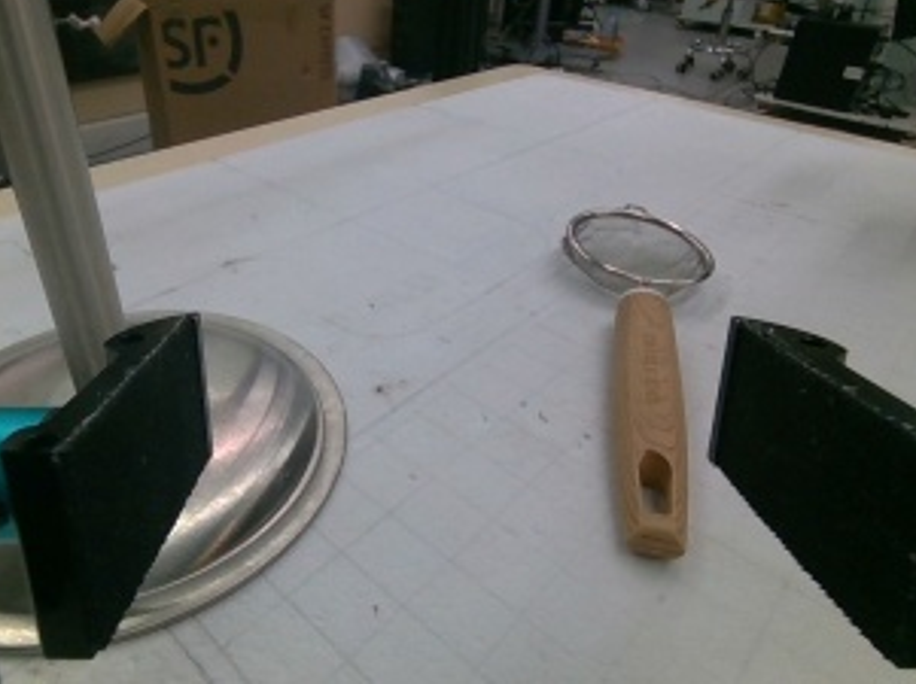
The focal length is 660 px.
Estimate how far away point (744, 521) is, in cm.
20.2
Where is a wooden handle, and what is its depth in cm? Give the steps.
Location: (649, 427)
Endpoints: (613, 424), (683, 424)
Size in the image = 683 - 613 = 70 px
Physical size ~ 2.2 cm
Distance from the camera = focal length * physical size / size in the image = 660 * 2.2 / 70 = 20.7 cm
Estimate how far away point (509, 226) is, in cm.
37.4
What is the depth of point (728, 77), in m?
2.806
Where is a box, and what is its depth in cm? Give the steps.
Location: (232, 16)
Endpoints: (141, 50), (333, 45)
Size in the image = sqrt((333 - 141)**2 + (50 - 45)**2) = 192 px
Physical size ~ 50.5 cm
Distance from the camera = focal length * physical size / size in the image = 660 * 50.5 / 192 = 173.6 cm
